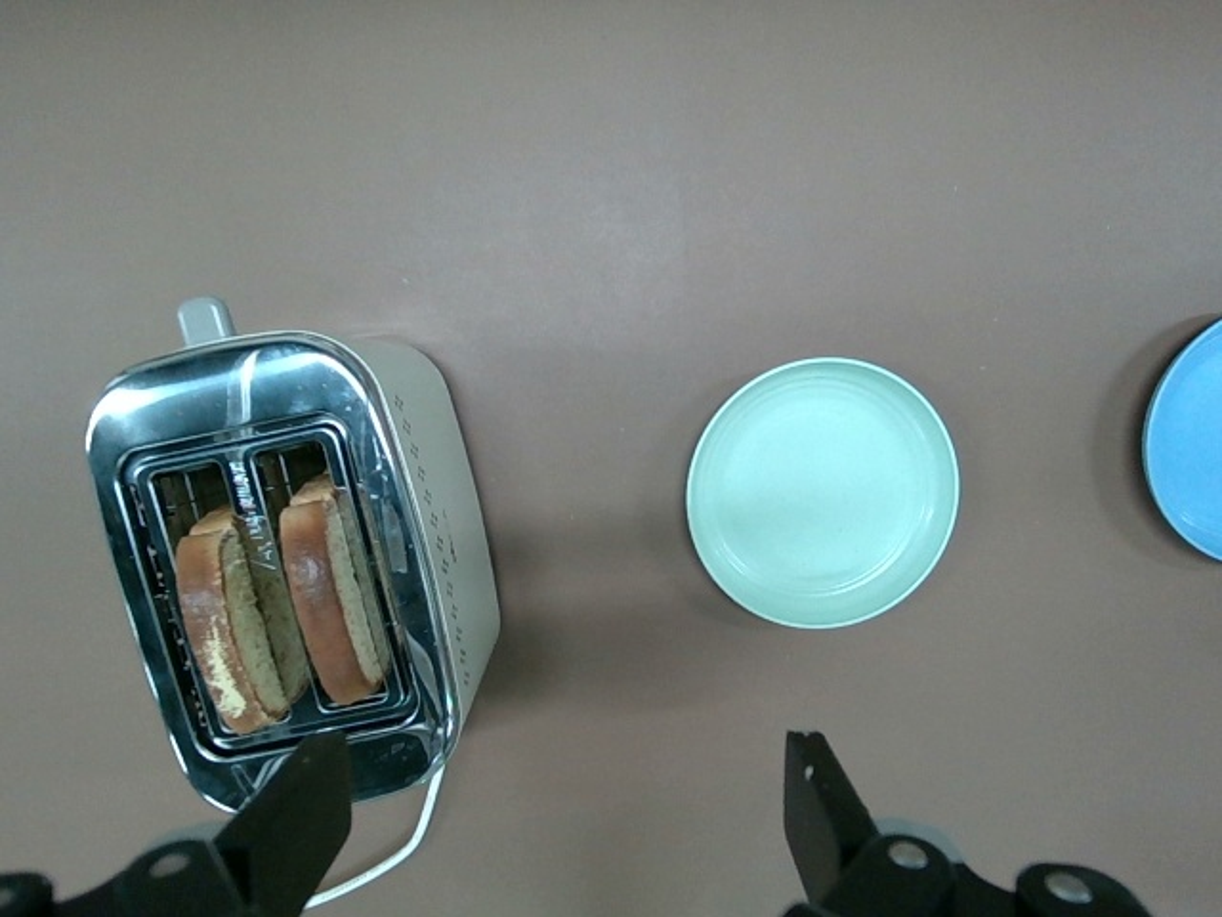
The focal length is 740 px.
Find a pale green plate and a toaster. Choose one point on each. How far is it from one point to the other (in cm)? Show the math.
Pale green plate: pixel (825, 472), depth ~ 54.7 cm
Toaster: pixel (226, 421), depth ~ 35.5 cm
Difference across the image ~ 34.4 cm
Depth difference = 54.7 - 35.5 = 19.2 cm
Distance = sqrt(difference across the image**2 + depth difference**2) = sqrt(34.4**2 + 19.2**2) = 39.4 cm
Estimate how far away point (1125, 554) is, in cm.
56.9
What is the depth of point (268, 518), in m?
0.370
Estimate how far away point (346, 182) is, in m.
0.514
